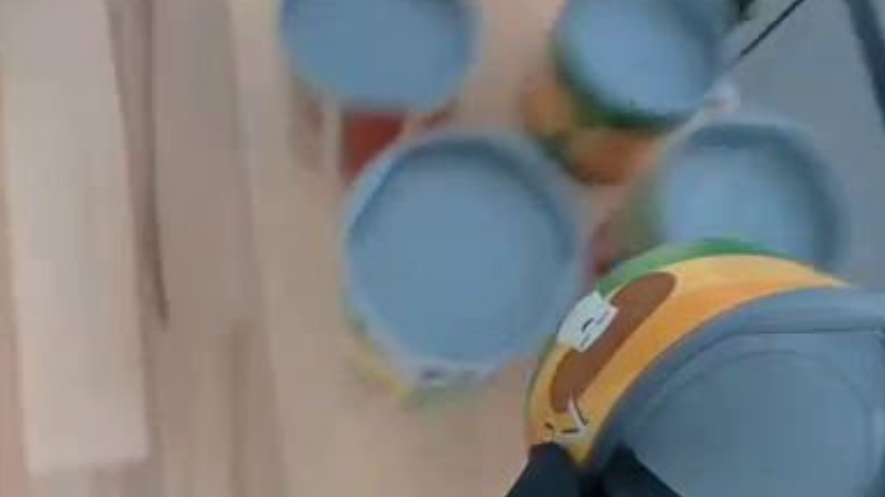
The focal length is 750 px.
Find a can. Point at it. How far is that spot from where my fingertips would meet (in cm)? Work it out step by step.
Where the fingertips would meet: at (584, 476), depth ≈ 10.9 cm
Can: at (378, 10), depth ≈ 25.4 cm
Forward = object depth − fingertip depth = 25.4 − 10.9 = 14.5 cm
Right of the fingertips ≈ -5.6 cm
Down from the fingertips ≈ -13.4 cm
Total distance = √(forward² + right² + down²) = √(14.5² + (-5.6)² + (-13.4)²) = 20.5 cm
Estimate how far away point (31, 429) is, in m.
0.28
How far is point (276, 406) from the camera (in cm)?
30.6
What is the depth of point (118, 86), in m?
0.33
